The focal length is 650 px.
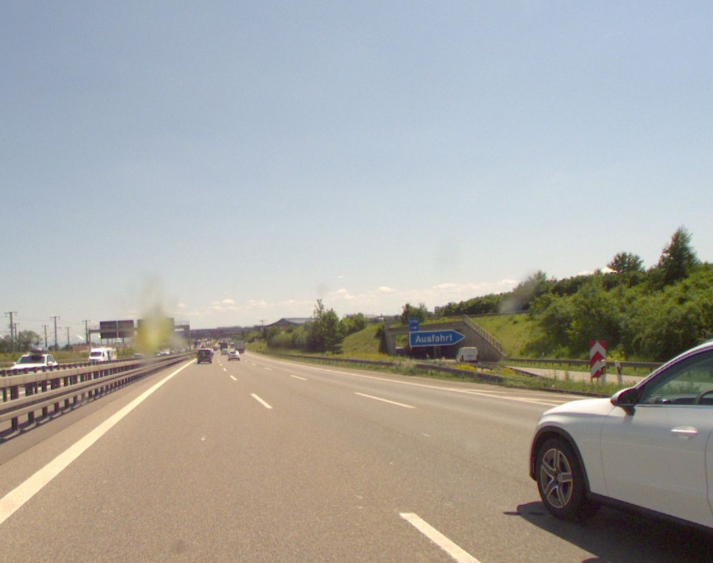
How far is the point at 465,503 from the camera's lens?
21.8ft

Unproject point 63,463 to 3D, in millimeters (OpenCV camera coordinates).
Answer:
(-3962, 2428, 8093)

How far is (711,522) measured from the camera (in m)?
4.69

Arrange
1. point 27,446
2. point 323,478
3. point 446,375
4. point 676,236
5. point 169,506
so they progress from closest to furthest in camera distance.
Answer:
point 169,506
point 323,478
point 27,446
point 446,375
point 676,236

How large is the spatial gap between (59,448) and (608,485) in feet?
25.3

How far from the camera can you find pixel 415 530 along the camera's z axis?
222 inches

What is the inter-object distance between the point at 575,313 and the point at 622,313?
9940mm

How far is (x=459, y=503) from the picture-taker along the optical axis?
6.64 m

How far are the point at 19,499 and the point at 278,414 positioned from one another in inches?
382

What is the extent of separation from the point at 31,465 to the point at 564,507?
6.25 meters

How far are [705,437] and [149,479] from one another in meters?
5.27

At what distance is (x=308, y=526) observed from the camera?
218 inches

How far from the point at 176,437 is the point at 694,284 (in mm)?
49853

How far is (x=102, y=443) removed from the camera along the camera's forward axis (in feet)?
32.8

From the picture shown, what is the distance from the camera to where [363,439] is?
11.1 meters

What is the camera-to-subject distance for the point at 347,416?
15.1 meters

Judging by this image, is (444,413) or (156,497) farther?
(444,413)

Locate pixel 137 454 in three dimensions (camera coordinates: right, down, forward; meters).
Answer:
(-3.23, 2.51, 9.09)

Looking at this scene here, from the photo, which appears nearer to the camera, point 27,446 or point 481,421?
point 27,446

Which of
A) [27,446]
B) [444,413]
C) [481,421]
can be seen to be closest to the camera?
[27,446]

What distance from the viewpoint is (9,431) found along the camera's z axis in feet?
37.4

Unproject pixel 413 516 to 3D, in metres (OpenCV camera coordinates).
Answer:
(0.47, 2.10, 6.06)

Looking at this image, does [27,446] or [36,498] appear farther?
[27,446]
